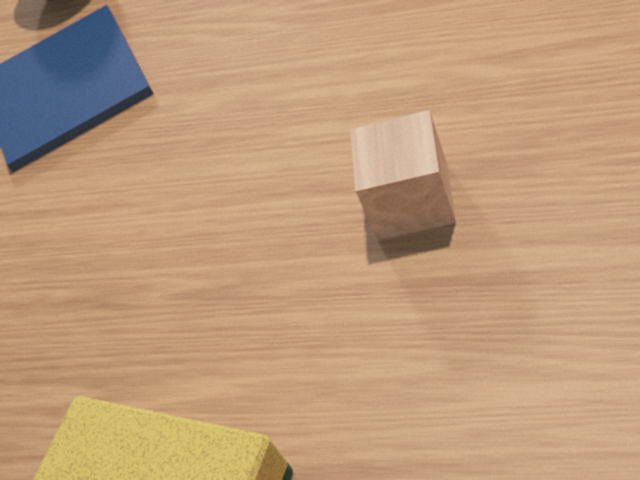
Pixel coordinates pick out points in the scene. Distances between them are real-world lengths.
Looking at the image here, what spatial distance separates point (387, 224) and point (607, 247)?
0.306 feet

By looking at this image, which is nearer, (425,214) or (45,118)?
(425,214)

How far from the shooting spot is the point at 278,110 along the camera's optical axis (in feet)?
1.75

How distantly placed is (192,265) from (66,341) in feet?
0.22

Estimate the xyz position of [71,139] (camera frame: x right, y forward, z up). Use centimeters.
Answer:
(-13.6, 56.9, 5.5)

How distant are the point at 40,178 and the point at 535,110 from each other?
0.860 ft

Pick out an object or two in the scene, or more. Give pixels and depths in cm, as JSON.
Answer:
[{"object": "block", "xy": [402, 175], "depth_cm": 43.4}]

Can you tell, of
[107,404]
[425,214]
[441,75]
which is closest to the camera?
[107,404]

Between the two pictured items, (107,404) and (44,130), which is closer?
(107,404)

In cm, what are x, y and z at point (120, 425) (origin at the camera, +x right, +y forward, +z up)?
(-7.8, 40.9, -7.3)

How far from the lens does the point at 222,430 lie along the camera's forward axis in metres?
0.39

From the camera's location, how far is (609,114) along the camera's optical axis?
466 millimetres

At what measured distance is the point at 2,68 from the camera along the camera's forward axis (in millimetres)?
617

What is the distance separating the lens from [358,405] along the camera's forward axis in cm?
41.7

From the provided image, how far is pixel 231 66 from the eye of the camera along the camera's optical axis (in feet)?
1.85

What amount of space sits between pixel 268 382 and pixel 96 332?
0.312 feet

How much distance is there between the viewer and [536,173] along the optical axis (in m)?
0.46

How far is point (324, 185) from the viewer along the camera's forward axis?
49.3 cm
